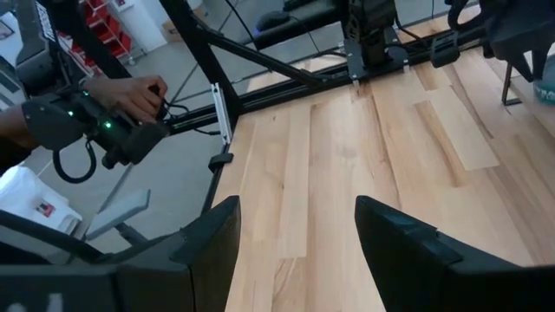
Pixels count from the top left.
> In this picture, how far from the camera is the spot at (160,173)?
2.25 meters
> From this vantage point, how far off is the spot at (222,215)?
0.09 meters
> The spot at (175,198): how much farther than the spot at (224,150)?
1.27 meters
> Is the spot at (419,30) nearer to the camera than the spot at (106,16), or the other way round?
The spot at (419,30)
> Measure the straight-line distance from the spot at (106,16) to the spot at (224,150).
5.56 meters
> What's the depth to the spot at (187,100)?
3.24 meters
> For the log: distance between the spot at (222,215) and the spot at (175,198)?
2.00 meters
